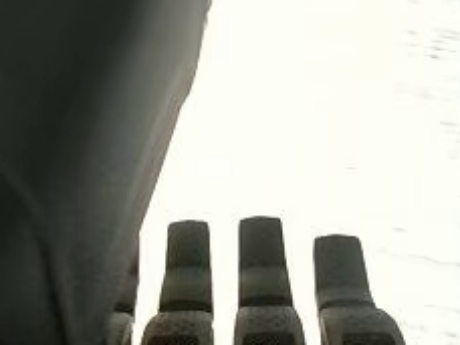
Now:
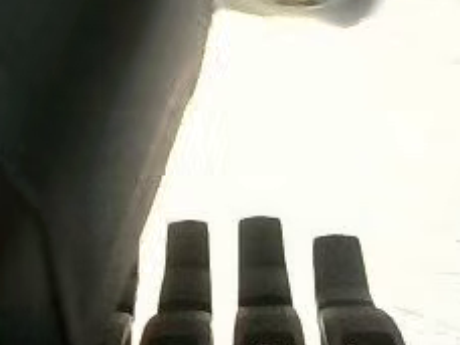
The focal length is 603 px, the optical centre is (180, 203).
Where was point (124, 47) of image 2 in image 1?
on the gripper
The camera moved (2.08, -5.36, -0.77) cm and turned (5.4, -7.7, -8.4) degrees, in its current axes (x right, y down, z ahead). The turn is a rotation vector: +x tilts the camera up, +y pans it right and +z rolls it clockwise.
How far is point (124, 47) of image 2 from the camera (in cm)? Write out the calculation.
Match in image 1: it moves with the camera, so can't triangulate
Depth by eye ≈ 6.5 cm
